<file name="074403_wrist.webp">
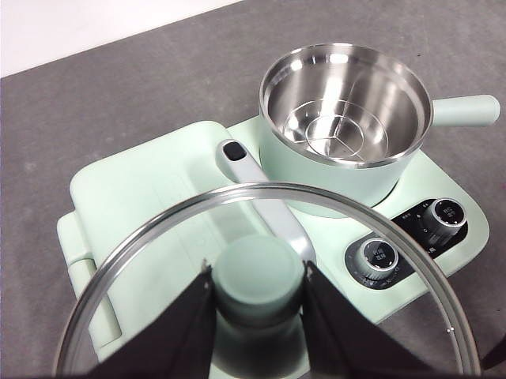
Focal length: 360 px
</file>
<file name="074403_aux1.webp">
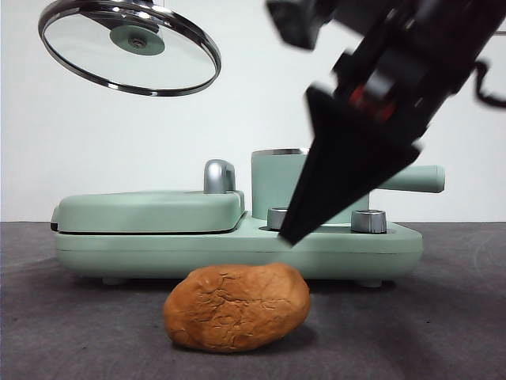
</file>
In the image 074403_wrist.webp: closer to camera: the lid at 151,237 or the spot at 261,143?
the lid at 151,237
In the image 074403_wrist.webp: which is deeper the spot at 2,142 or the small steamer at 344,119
the spot at 2,142
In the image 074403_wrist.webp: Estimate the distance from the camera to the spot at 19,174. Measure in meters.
0.451 metres
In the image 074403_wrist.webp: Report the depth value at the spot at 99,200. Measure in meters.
0.329 metres
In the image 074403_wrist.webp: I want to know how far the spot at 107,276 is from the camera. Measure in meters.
0.155 metres
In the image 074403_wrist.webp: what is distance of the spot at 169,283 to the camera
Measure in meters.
0.287 metres
